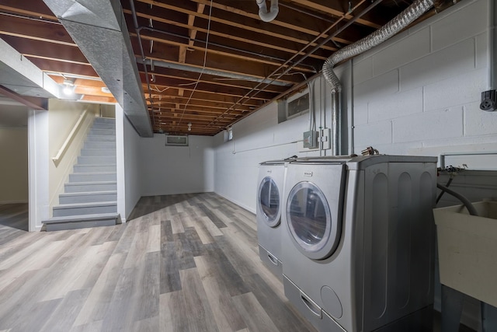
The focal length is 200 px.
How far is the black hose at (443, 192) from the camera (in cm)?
136.6
